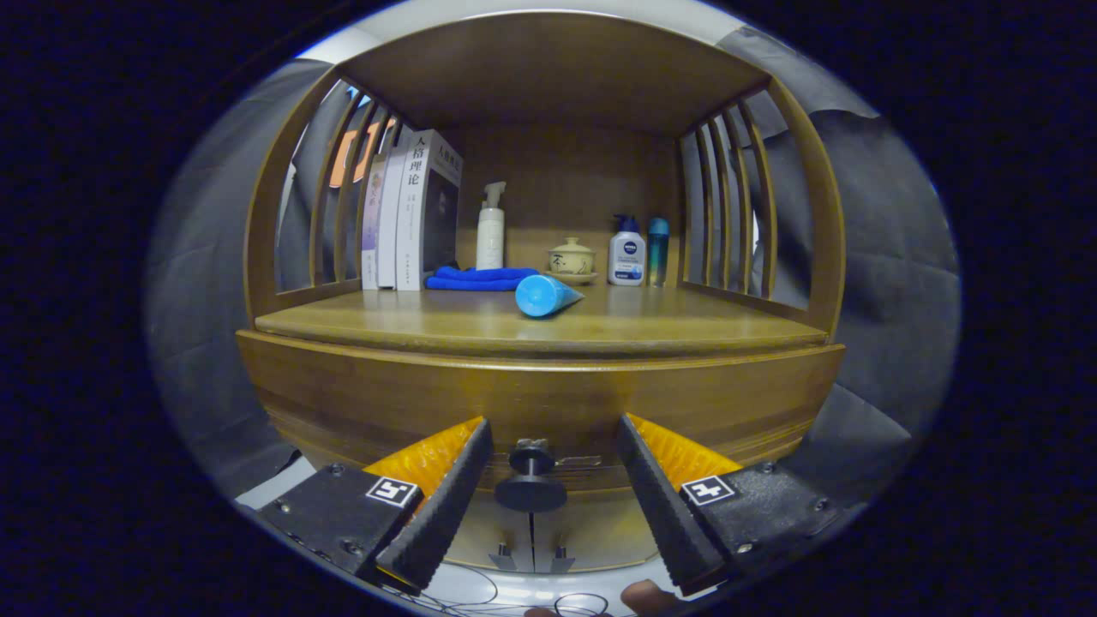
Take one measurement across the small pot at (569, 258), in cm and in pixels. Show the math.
Real span ≈ 6.7 cm
Edges: (549, 255), (593, 255)
Apparent span = 593 − 549 = 44 px
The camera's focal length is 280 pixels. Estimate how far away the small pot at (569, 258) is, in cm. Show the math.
Depth = focal length × real span / apparent span = 280 × 6.7 / 44 = 42.6 cm
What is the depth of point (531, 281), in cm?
18.8
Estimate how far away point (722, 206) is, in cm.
32.6
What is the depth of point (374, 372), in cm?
12.8
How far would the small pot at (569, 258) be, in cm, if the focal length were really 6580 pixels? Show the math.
Depth = focal length × real span / apparent span = 6580 × 6.7 / 44 = 1002.0 cm
